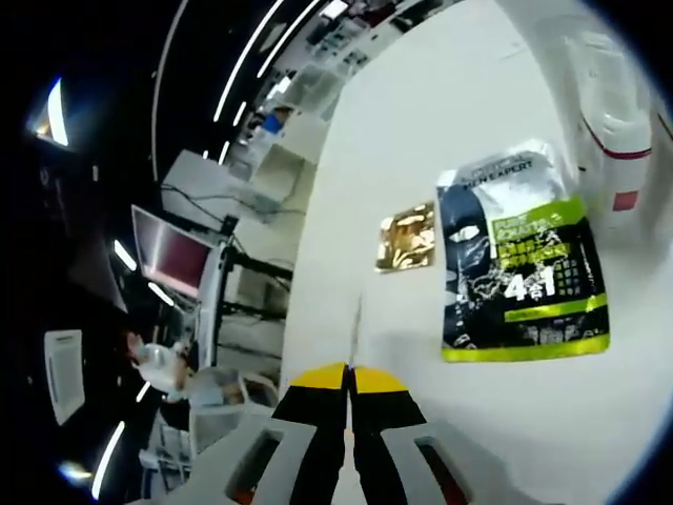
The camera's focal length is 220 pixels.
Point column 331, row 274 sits 29.3 cm from the camera.
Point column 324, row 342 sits 26.2 cm from the camera.
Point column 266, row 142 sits 243.3 cm from the camera.
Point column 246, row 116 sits 369.2 cm from the camera.
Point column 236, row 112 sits 351.5 cm from the camera.
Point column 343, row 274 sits 27.3 cm from the camera.
